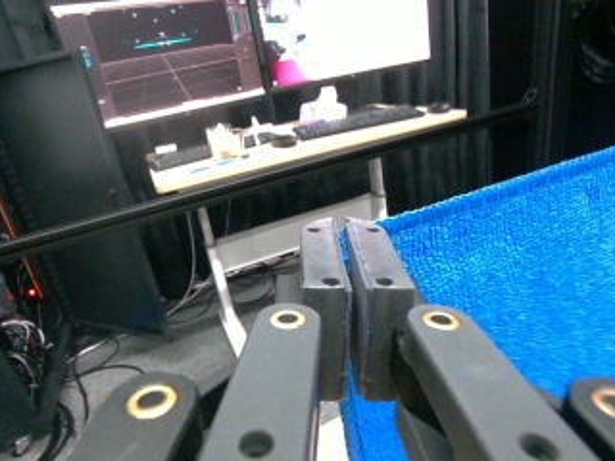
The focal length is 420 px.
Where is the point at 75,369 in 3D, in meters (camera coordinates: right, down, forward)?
(-0.895, 0.539, 1.582)

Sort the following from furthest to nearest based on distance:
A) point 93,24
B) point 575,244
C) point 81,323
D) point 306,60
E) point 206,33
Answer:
point 81,323 → point 306,60 → point 206,33 → point 93,24 → point 575,244

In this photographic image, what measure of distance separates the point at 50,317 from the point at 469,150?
2.257 metres

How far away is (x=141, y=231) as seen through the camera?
1.773 meters

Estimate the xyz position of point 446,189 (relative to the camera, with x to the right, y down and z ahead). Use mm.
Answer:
(807, -240, 2437)

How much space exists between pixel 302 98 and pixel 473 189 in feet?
4.600

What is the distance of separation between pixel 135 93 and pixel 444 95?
65.89 inches

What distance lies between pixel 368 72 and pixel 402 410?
1.622 meters

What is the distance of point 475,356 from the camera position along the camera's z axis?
6.3 centimetres

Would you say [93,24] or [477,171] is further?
[477,171]

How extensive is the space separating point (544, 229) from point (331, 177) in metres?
1.955

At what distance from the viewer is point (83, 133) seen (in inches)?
48.87

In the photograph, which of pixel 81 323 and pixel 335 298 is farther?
pixel 81 323

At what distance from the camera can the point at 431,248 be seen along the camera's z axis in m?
0.167

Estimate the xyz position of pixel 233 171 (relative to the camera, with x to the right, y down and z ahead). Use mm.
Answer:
(-193, -153, 1085)

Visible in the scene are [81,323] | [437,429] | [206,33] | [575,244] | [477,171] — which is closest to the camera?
[437,429]

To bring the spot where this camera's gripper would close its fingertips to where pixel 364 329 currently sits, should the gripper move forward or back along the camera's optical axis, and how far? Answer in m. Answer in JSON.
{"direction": "back", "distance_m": 0.033}

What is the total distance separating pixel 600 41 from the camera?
3.895 feet

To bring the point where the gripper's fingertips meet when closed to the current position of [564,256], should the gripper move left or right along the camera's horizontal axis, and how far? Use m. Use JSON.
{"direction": "right", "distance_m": 0.105}

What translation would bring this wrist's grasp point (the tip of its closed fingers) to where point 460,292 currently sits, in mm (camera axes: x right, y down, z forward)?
(56, 18, 60)

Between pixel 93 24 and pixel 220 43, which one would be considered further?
pixel 220 43

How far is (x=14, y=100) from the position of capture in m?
1.324

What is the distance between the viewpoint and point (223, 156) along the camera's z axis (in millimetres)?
1188

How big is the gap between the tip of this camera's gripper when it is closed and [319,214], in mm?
1597

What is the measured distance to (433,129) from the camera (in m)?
1.174

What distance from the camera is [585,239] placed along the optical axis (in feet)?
0.608

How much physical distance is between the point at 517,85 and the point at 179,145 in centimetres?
120.0
